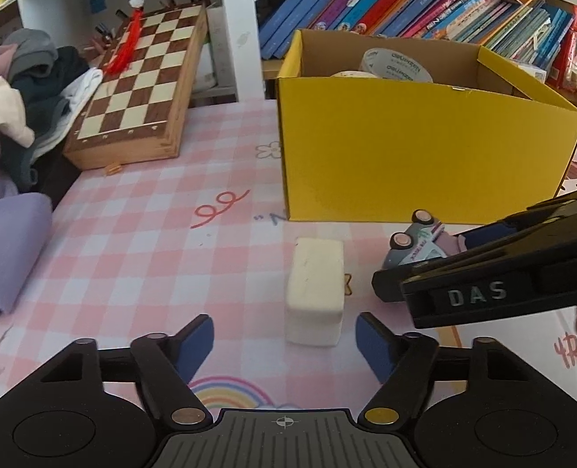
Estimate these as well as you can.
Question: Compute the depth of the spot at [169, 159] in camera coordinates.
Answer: 14.1 in

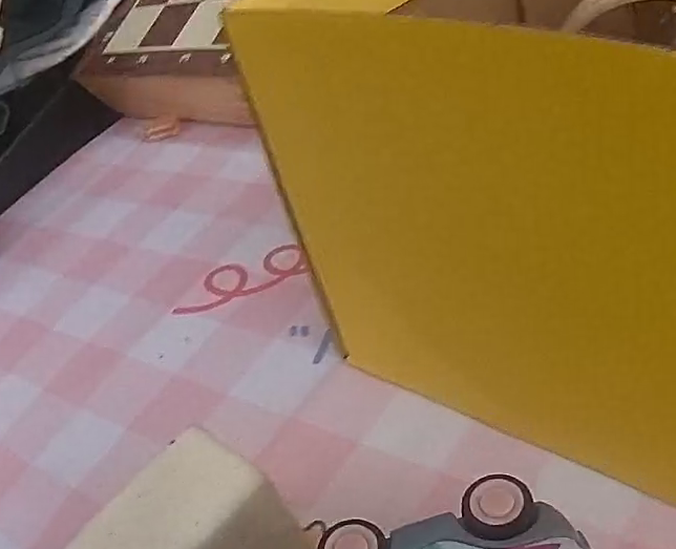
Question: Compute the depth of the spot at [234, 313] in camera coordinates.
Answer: 11.1 in

